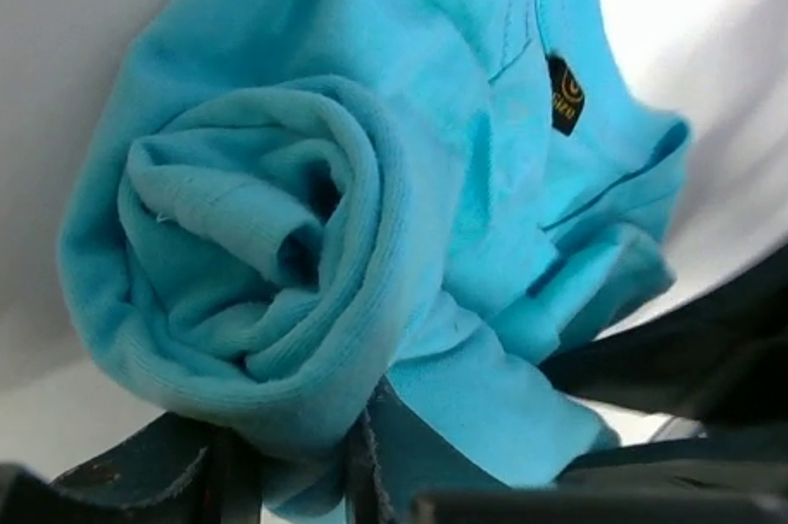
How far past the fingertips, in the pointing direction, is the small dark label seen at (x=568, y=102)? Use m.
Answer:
0.098
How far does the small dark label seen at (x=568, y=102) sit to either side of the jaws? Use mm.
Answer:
right by 78
